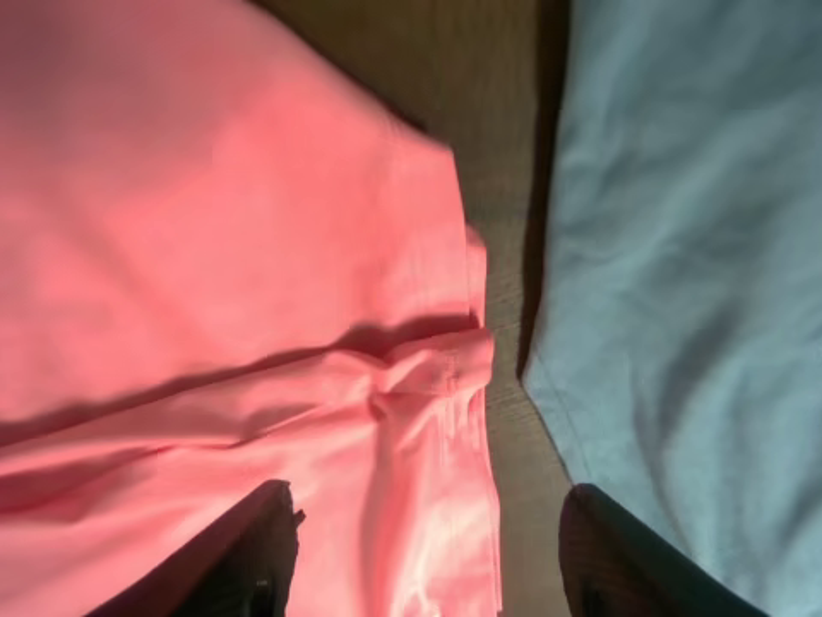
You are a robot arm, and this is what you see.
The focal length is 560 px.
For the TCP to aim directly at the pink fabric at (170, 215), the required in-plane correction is 8.4 cm left and 2.4 cm up.
